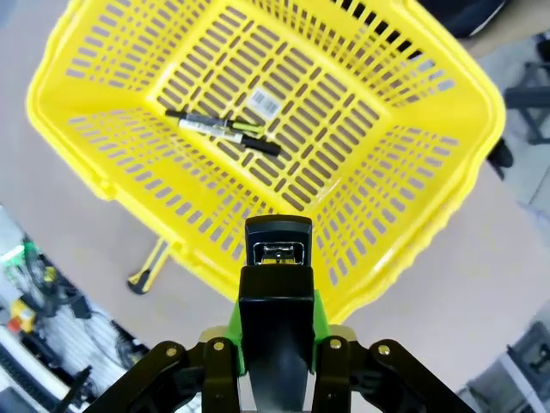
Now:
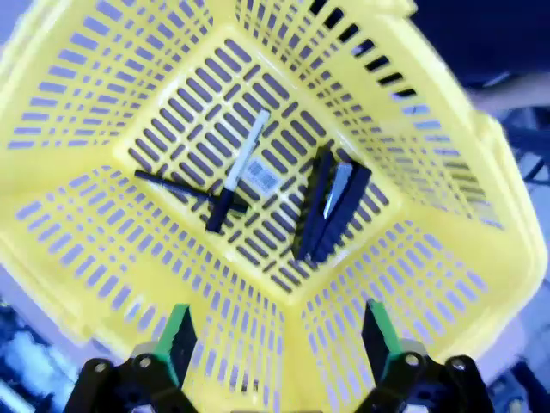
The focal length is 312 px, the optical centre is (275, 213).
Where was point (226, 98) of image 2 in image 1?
[230, 47]
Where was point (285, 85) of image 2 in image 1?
[275, 31]
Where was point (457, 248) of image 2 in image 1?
[432, 127]
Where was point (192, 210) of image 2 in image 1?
[210, 139]
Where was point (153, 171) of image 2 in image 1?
[177, 110]
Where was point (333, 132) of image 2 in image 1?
[319, 61]
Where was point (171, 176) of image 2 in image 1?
[192, 113]
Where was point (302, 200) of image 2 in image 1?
[301, 120]
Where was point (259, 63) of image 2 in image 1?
[253, 18]
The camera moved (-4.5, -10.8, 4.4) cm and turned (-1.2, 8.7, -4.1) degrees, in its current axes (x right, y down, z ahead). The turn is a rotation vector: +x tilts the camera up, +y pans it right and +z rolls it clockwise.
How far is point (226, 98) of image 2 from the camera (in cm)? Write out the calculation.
Match in image 1: (230, 47)
Lens distortion: too large to triangulate
Depth ≈ 29.7 cm
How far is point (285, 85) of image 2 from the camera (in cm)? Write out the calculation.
Match in image 1: (275, 31)
Lens distortion: too large to triangulate
Depth ≈ 29.3 cm
